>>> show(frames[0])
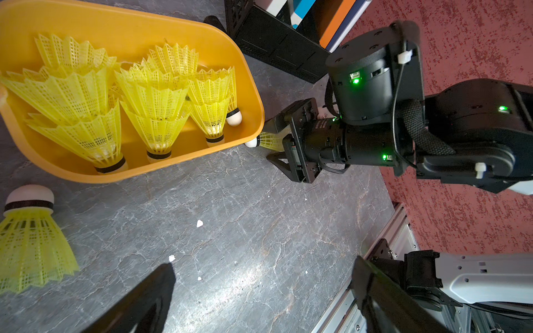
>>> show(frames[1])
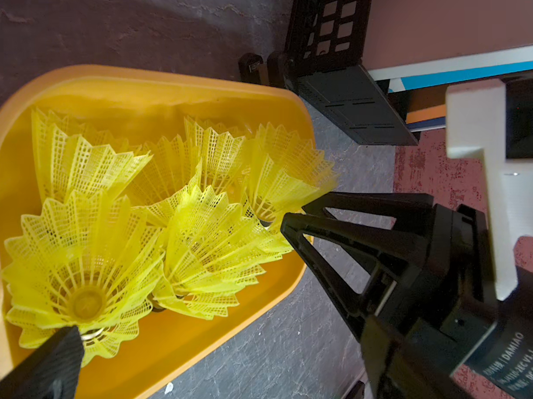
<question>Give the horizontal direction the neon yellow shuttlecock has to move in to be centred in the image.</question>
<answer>Right</answer>
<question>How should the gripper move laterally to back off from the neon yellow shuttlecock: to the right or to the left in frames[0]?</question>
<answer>Right</answer>
